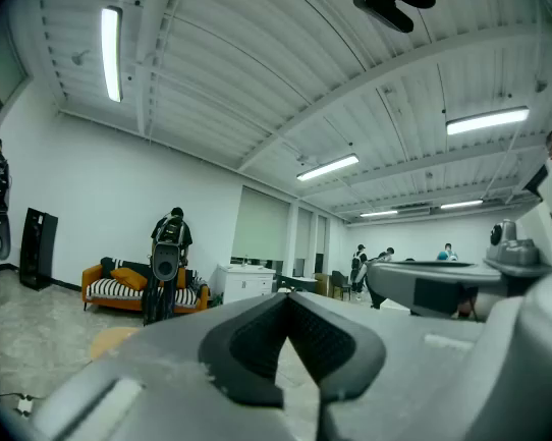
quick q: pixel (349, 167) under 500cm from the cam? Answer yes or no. Yes
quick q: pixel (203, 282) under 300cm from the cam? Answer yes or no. Yes
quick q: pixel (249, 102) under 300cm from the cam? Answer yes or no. Yes
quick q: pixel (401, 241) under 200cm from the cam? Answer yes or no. No
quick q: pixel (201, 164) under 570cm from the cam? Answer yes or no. Yes
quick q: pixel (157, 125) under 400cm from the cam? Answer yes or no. Yes
